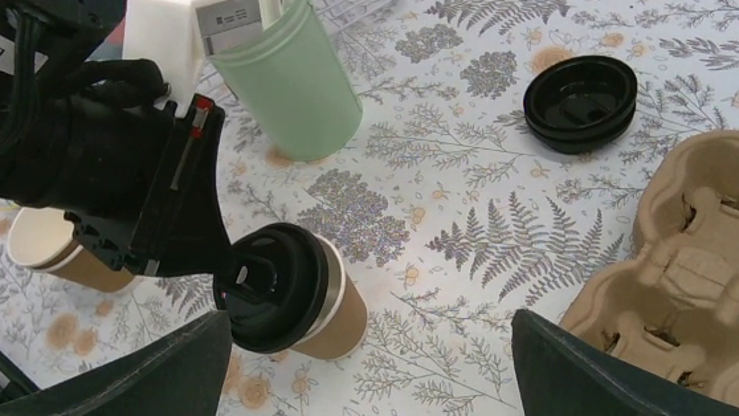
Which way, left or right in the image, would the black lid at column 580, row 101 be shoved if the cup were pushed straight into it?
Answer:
right
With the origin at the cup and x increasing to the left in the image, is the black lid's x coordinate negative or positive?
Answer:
negative
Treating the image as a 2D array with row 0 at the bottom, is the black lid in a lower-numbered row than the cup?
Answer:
no
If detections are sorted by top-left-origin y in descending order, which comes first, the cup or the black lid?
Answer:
the cup
